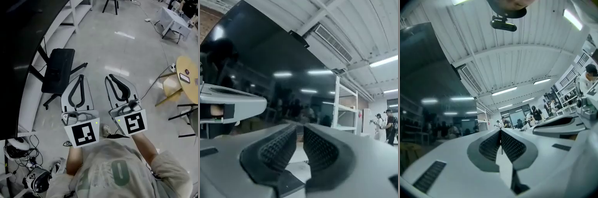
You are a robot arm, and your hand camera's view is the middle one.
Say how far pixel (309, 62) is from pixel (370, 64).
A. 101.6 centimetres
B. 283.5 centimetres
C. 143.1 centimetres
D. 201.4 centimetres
D
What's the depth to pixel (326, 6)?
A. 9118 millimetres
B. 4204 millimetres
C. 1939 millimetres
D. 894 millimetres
D
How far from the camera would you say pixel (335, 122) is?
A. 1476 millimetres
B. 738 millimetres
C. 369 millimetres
A
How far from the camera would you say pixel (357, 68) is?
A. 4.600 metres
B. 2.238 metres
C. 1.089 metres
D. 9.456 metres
B
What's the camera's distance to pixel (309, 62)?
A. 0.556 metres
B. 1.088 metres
A
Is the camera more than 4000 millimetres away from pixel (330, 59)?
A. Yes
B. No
B
